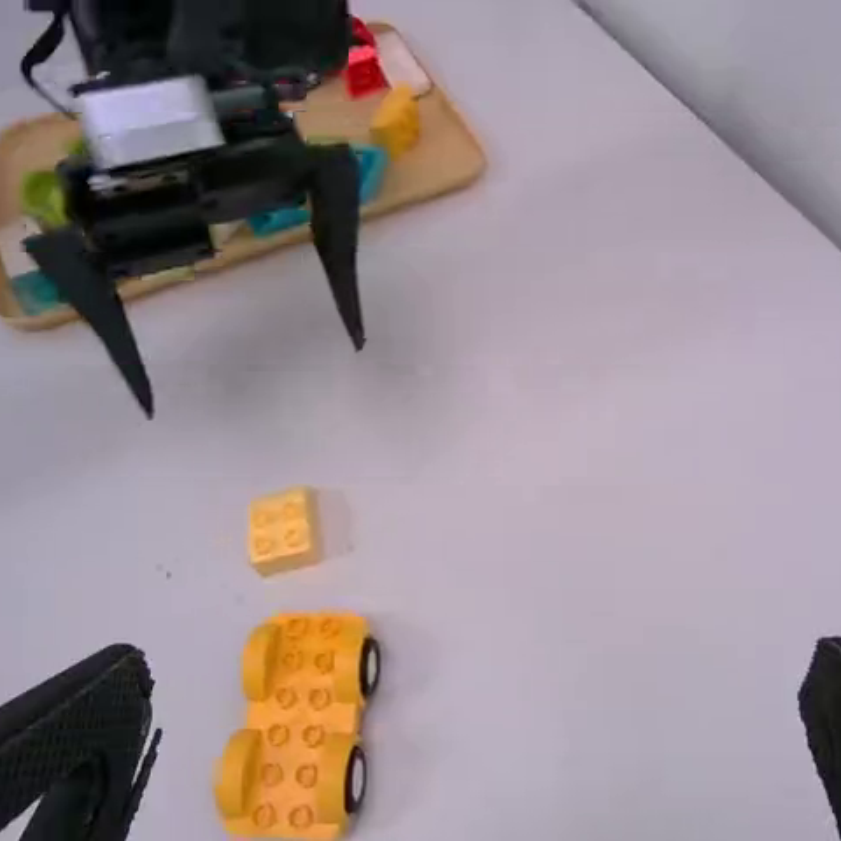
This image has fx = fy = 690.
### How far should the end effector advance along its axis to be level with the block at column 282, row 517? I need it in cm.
23.7 cm.

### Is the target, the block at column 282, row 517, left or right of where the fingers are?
Left.

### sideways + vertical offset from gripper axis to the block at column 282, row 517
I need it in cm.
Left 10.5 cm and down 12.9 cm.

